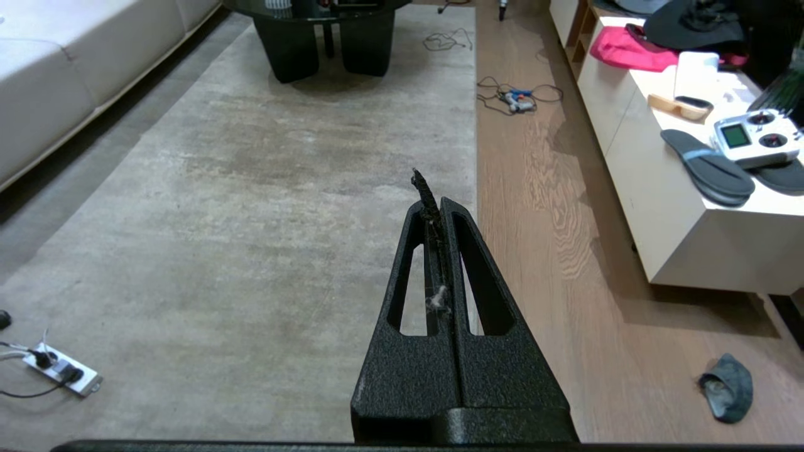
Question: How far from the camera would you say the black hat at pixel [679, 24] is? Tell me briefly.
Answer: 1460 mm, roughly.

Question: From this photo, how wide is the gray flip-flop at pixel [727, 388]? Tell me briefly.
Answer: Looks like 131 mm.

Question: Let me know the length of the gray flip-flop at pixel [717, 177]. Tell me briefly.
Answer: 232 mm, roughly.

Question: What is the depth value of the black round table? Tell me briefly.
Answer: Looks like 1857 mm.

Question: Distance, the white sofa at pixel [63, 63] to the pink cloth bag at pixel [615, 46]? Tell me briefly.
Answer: Approximately 1975 mm.

